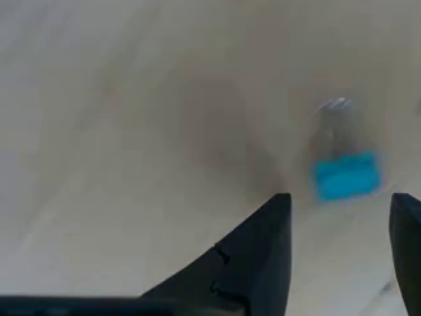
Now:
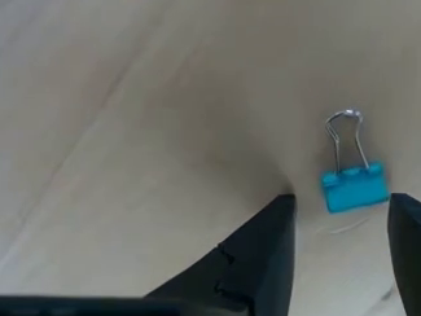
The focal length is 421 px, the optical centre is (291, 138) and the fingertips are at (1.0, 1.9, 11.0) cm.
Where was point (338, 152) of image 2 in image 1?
[331, 142]
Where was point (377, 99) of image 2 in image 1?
[366, 88]
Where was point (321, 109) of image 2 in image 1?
[312, 99]
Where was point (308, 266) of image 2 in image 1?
[305, 259]
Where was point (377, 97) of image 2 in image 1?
[366, 87]
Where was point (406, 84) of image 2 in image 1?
[393, 72]
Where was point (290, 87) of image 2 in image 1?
[280, 78]
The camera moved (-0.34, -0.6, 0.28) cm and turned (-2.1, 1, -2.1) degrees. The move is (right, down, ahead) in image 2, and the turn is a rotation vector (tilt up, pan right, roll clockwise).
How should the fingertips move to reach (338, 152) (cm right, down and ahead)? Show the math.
Match in image 1: (331, 142)
Lens distortion: small
With the camera's turn undone = (331, 142) rotated by (2.1, -1, 2.1) degrees = (324, 128)
Disparity in y = 128 - 152 = -24 px
Pixels from centre = 128 - 138 = -10 px
Depth = (focal length * move down - pixels from centre * move ahead) / disparity = (421 * (-0.6) - (-10) * 0.28) / (-24) = (-252.6 - (-2.8)) / (-24) = -249.8 / (-24) = 10.4 cm
Right of the camera = (x - centre x) * depth / focal length = (338 - 291) * 10.4 / 421 = 1.2 cm
Down from the camera = (y - centre y) * depth / focal length = (152 - 138) * 10.4 / 421 = 0.3 cm
From the fingertips = (right, down, depth) - fingertips = (1.2, 0.3, 10.4) - (1.0, 1.9, 11.0) = (0.2, -1.6, -0.6) cm
Is that point where the fingertips would close? maybe
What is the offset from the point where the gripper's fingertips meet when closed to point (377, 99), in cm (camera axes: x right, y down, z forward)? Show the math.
Match in image 1: (366, 88)
Lens distortion: small
With the camera's turn undone = (366, 88) rotated by (2.1, -1, 2.1) degrees = (361, 75)
Disparity in y = 75 - 99 = -24 px
Pixels from centre = 75 - 138 = -63 px
Depth = (focal length * move down - pixels from centre * move ahead) / disparity = (421 * (-0.6) - (-63) * 0.28) / (-24) = (-252.6 - (-17.64)) / (-24) = -234.96 / (-24) = 9.8 cm
Right of the camera = (x - centre x) * depth / focal length = (377 - 291) * 9.8 / 421 = 2.0 cm
Down from the camera = (y - centre y) * depth / focal length = (99 - 138) * 9.8 / 421 = -0.9 cm
From the fingertips = (right, down, depth) - fingertips = (2.0, -0.9, 9.8) - (1.0, 1.9, 11.0) = (1.0, -2.8, -1.2) cm
Is that point where the fingertips would close? no
